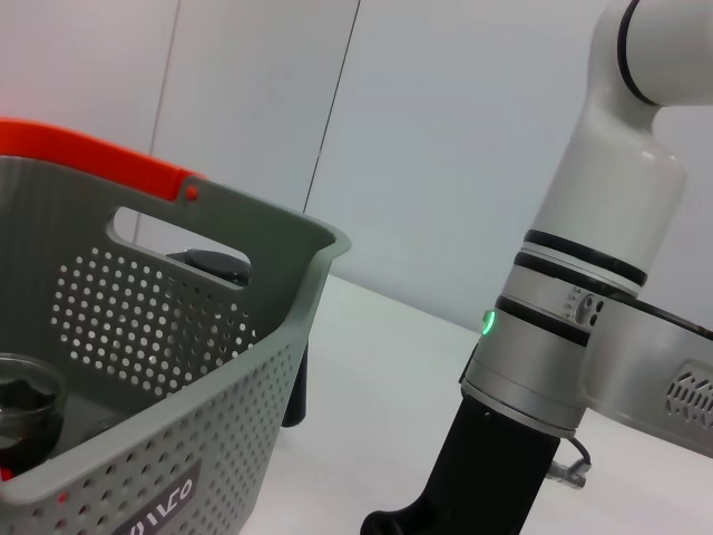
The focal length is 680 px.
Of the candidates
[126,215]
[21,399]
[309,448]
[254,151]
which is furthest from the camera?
[254,151]

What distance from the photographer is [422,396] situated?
2.214 ft

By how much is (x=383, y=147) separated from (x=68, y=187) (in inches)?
21.00

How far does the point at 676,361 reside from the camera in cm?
28.8

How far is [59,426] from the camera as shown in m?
0.423

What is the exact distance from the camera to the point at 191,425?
269 millimetres

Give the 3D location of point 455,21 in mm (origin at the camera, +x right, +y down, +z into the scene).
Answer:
(135, -318, 867)

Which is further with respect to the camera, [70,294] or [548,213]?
[70,294]

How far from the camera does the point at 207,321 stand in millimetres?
456

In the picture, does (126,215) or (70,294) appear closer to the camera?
(70,294)

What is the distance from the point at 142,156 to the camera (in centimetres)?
45.3

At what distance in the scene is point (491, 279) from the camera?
2.977 feet

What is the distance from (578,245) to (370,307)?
0.571 m

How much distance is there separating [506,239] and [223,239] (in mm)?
533

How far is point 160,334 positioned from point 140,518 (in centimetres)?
22.5

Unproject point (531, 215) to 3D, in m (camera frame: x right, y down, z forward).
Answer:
(0.235, -0.073, 0.876)

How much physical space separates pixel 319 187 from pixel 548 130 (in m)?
0.320

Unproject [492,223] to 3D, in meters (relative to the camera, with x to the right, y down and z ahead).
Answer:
(0.190, -0.064, 0.894)

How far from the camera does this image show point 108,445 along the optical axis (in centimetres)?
21.4

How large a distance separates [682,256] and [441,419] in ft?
1.292

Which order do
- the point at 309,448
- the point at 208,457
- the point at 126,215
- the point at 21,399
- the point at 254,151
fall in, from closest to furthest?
the point at 208,457, the point at 21,399, the point at 309,448, the point at 126,215, the point at 254,151

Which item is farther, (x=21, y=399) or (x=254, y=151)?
(x=254, y=151)

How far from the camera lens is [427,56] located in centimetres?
88.6
